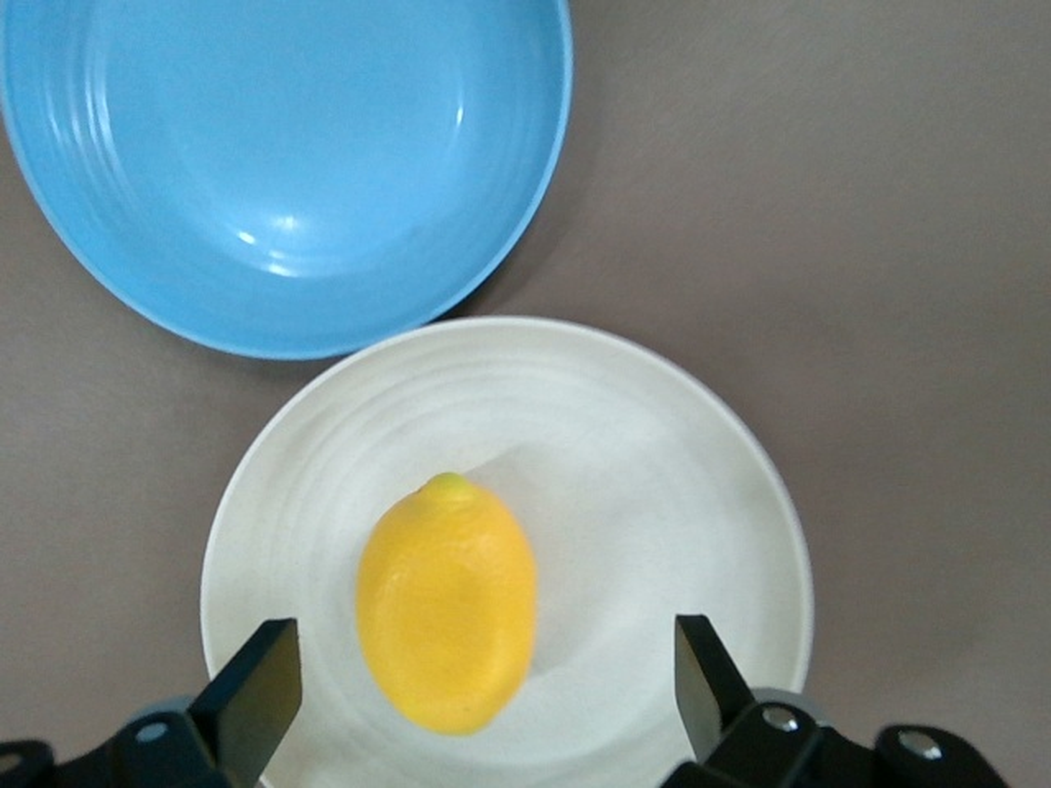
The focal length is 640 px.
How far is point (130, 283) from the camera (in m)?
0.222
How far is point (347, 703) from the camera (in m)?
0.252
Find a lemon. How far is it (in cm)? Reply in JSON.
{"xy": [447, 573], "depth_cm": 20.1}
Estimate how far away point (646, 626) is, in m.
0.250
